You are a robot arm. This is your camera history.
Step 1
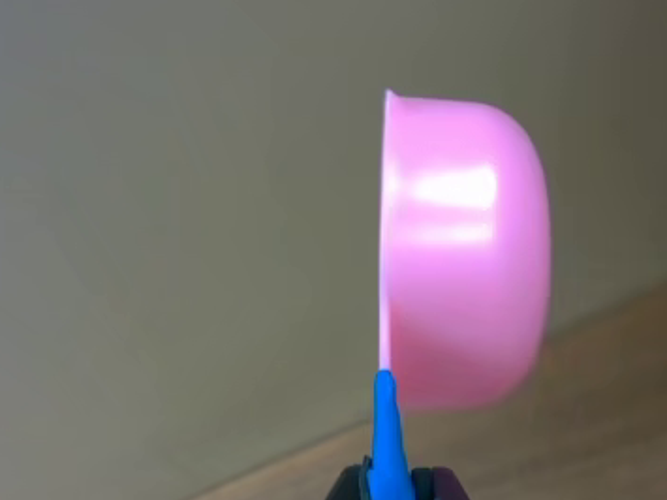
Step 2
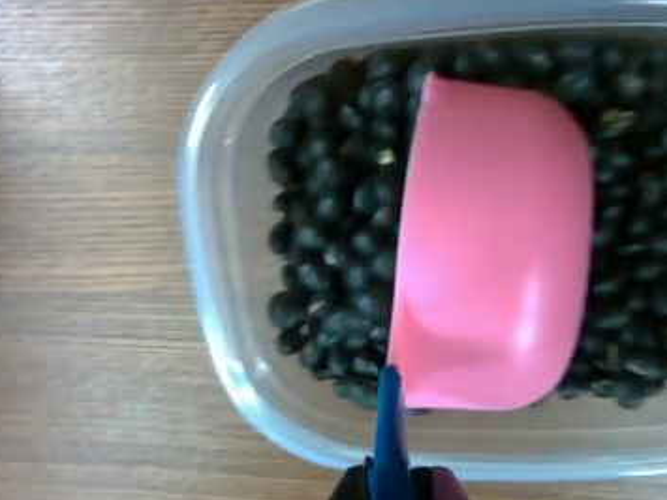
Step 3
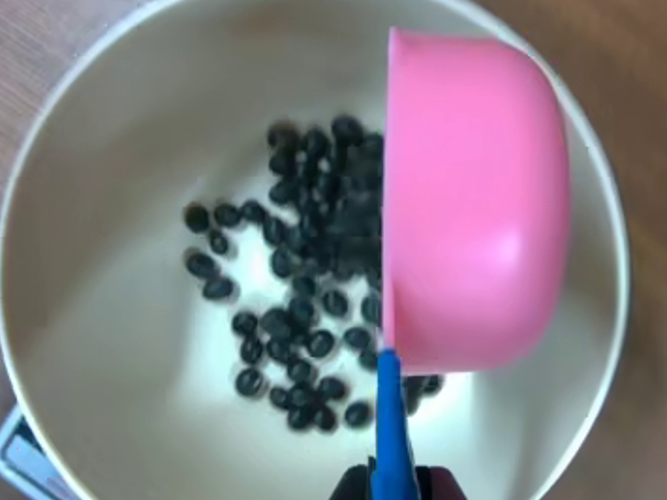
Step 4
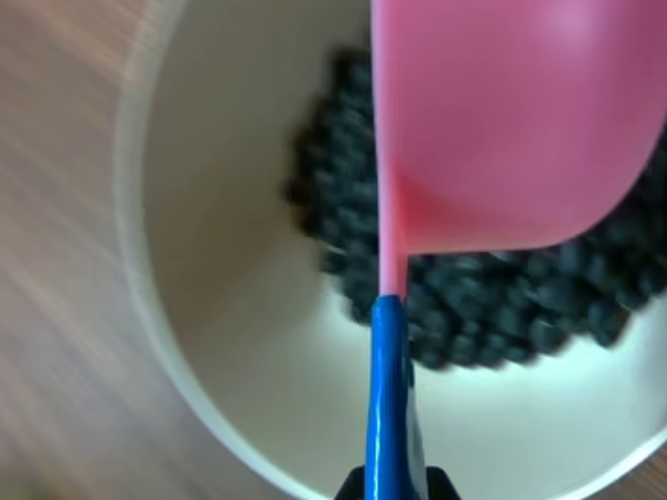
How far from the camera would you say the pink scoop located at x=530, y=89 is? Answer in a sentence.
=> The camera is separated from the pink scoop located at x=530, y=89 by 7.8 cm.
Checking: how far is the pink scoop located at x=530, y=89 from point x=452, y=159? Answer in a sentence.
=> The distance of the pink scoop located at x=530, y=89 from point x=452, y=159 is about 1.4 cm.
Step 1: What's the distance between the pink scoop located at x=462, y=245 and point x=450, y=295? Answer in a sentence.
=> The direct distance between the pink scoop located at x=462, y=245 and point x=450, y=295 works out to 0.9 cm.
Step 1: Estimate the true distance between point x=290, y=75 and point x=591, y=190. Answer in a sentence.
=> As the crow flies, point x=290, y=75 to point x=591, y=190 is 24.2 cm.
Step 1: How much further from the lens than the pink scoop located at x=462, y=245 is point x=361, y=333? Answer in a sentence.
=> Seen from the camera, point x=361, y=333 lies further off than the pink scoop located at x=462, y=245 by about 40.3 cm.
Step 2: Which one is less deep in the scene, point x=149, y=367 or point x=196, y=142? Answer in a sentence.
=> Between point x=196, y=142 and point x=149, y=367, the nearer to the camera turns out to be point x=196, y=142.
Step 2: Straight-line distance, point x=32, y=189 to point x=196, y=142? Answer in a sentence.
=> A string stretched from point x=32, y=189 to point x=196, y=142 would measure 12.0 cm.
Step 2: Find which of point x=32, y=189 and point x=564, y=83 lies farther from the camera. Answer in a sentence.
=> Of point x=32, y=189 and point x=564, y=83, the one farther from the camera is point x=32, y=189.
